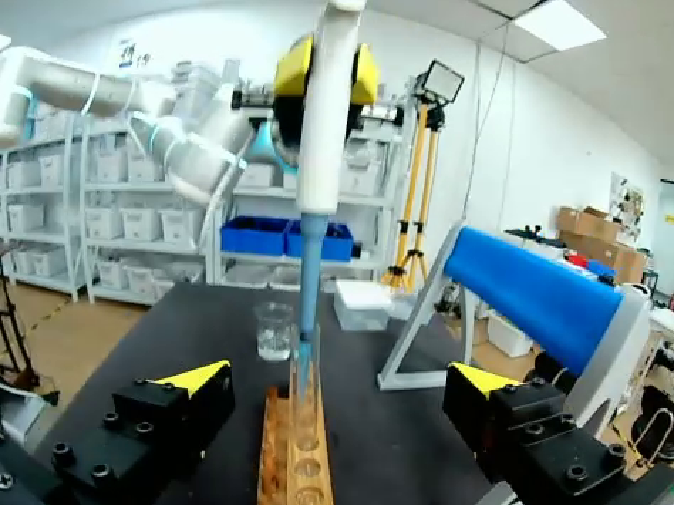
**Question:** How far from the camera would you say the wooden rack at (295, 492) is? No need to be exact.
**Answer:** 18 cm

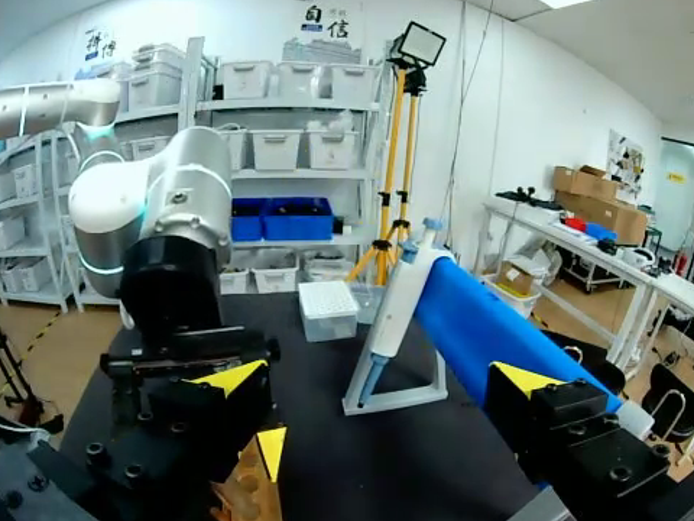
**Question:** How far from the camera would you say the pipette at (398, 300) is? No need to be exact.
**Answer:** 28 cm

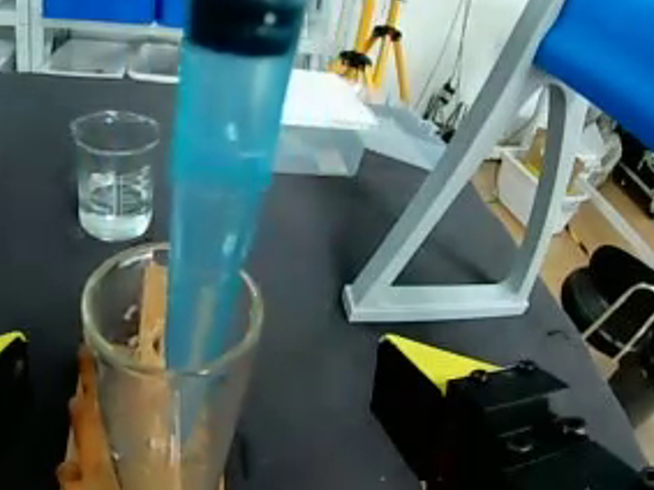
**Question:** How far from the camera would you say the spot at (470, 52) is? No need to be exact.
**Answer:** 247 cm

